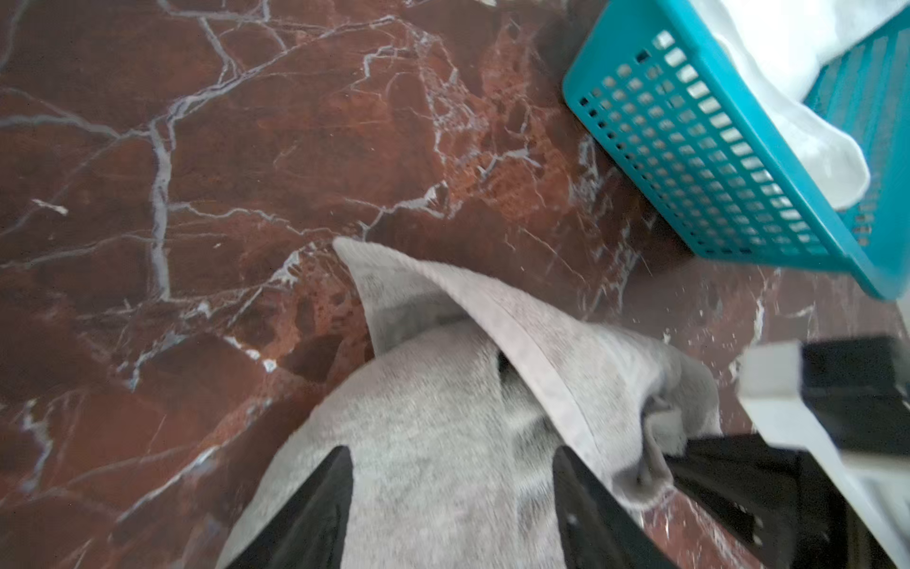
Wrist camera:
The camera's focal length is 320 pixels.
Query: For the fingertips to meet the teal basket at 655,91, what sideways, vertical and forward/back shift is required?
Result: 126 mm to the right, 98 mm up, 159 mm forward
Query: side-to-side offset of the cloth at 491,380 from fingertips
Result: 18 mm to the right
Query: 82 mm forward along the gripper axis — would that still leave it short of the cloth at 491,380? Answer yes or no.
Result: no
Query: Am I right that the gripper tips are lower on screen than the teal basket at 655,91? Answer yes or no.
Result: yes
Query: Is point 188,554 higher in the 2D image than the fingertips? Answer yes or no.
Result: no
